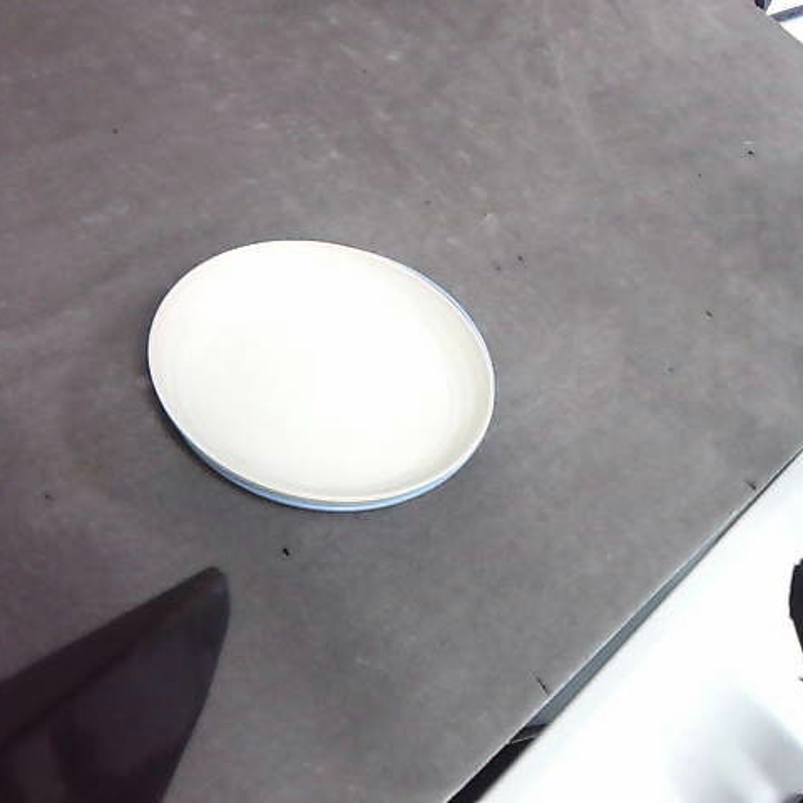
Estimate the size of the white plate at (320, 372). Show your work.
Real size: about 20.6 cm
Opposite edges: (151, 375), (492, 375)
Apparent size = 492 - 151 = 341 px
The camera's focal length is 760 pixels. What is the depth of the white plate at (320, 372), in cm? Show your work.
Depth = focal length * real size / apparent size = 760 * 20.6 / 341 = 45.9 cm
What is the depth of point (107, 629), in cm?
10.0
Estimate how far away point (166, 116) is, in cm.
57.9
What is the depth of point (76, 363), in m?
0.445
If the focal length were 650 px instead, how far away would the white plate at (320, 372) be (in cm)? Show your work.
Depth = focal length * real size / apparent size = 650 * 20.6 / 341 = 39.3 cm
